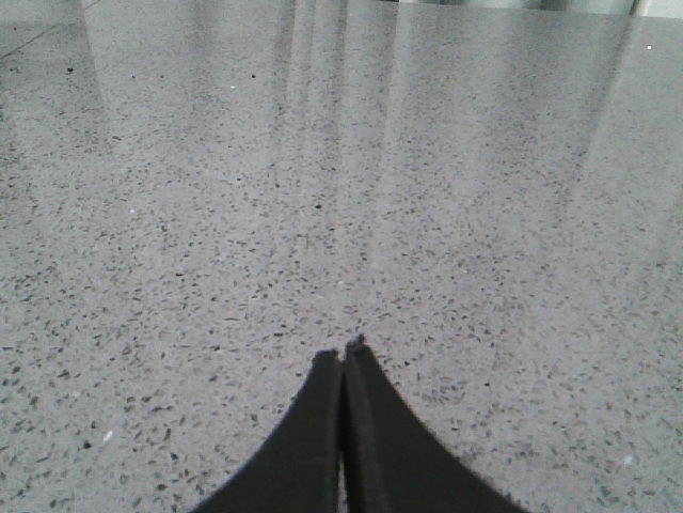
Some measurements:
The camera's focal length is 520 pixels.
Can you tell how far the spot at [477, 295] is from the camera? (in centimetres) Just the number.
20.2
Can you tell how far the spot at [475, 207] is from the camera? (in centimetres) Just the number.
25.1
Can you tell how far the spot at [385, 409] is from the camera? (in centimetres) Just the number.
8.6
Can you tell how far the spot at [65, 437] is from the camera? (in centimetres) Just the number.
14.6
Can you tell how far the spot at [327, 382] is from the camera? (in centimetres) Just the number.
9.6
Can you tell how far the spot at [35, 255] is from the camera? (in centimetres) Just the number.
20.5
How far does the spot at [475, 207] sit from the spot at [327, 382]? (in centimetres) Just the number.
17.4
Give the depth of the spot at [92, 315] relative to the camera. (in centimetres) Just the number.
18.2
